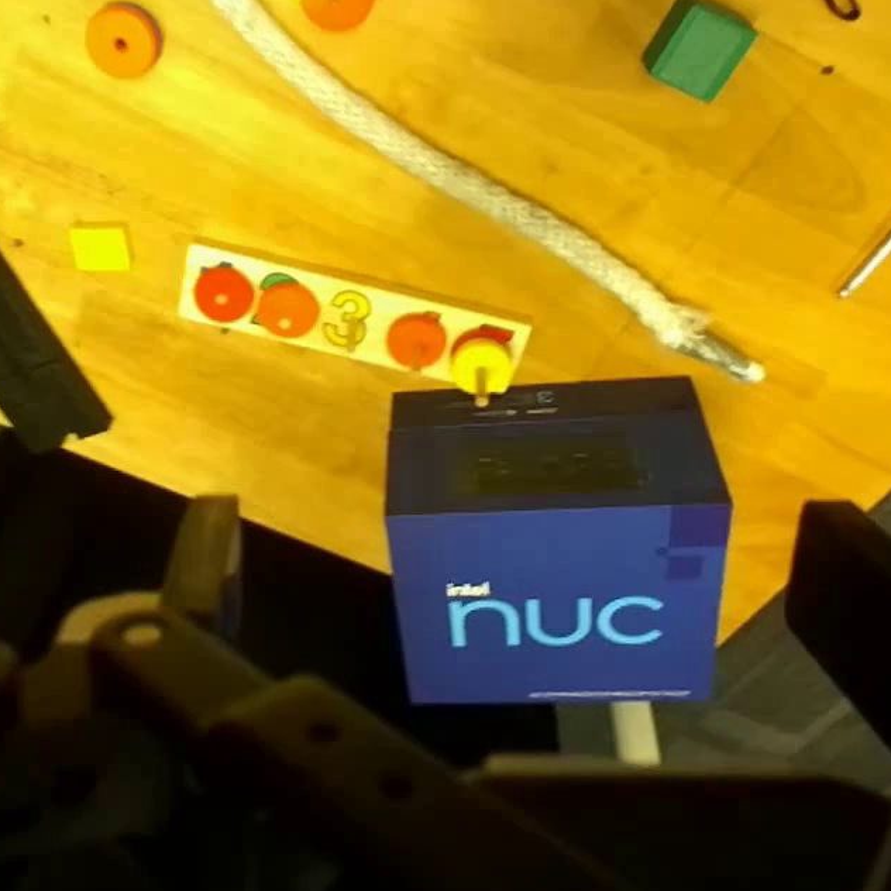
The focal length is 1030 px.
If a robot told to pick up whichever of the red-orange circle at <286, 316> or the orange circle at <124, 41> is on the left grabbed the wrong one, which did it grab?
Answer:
the red-orange circle
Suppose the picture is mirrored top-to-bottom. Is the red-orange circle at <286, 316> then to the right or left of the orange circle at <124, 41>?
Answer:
right
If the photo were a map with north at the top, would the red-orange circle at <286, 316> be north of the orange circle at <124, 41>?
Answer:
no
